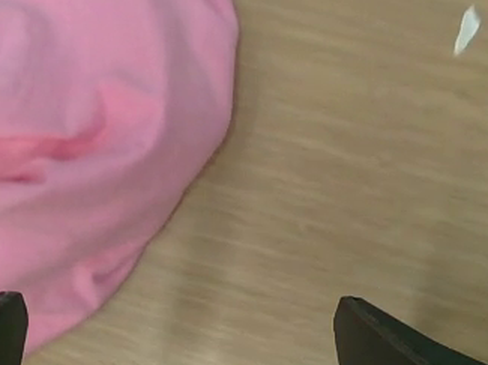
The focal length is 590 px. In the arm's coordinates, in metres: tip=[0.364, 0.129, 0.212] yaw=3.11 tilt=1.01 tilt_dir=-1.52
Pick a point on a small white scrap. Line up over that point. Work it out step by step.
Small white scrap: at (468, 27)
Going straight down, the gripper lands at: (223, 313)
Offset right in the image ≈ 0.144 m
Offset up in the image ≈ 0.168 m
Image right, in the arm's axes = (cos(yaw), sin(yaw)) = (cos(3.11), sin(3.11)) = (-1.000, 0.032)
Image up, in the arm's axes = (-sin(yaw), cos(yaw)) = (-0.032, -1.000)
Move = offset right × image right + offset up × image up = 0.144 × (-1.000, 0.032) + 0.168 × (-0.032, -1.000) = (-0.149, -0.163) m
Target = tip + move = (0.364, 0.129) + (-0.149, -0.163) = (0.215, -0.034) m
Length of the move = √((-0.149)² + (-0.163)²) = 0.221 m
Lined up already (within 0.02 m)? 0.221 ≥ 0.02, so no
